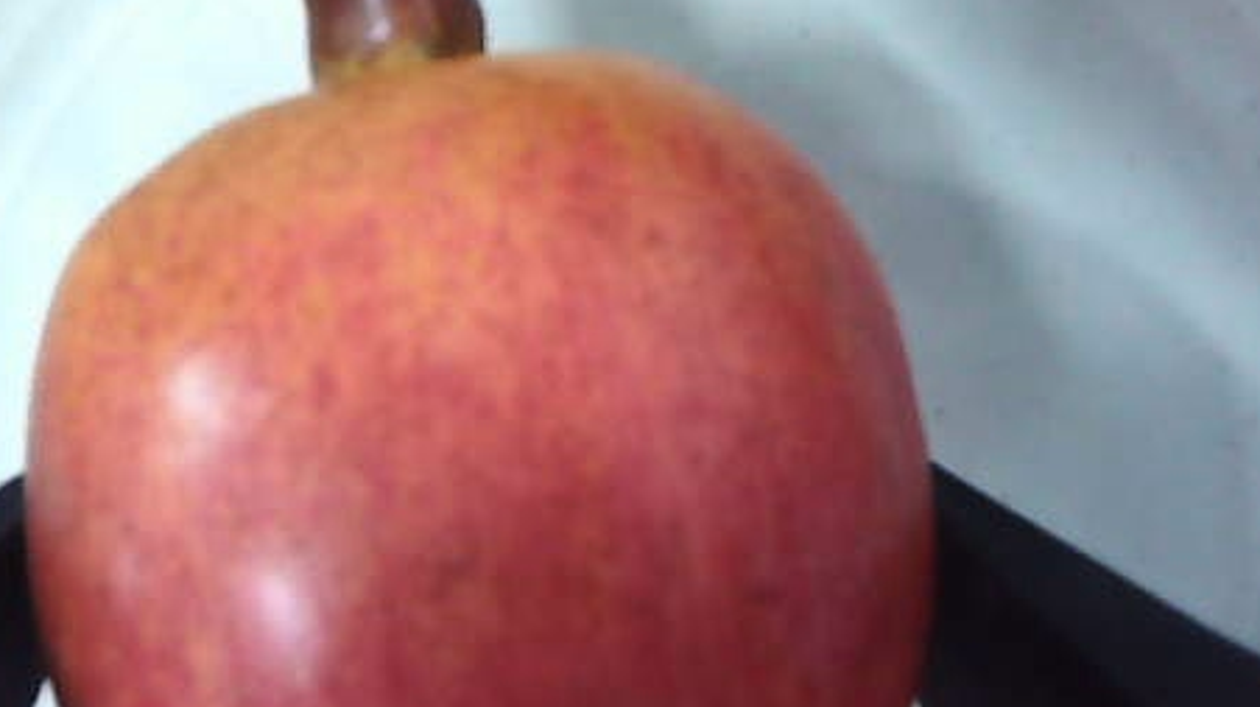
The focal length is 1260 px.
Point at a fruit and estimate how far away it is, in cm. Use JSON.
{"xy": [481, 487], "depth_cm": 7.7}
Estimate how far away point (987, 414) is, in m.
0.134
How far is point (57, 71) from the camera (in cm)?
16.0
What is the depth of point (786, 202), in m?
0.093
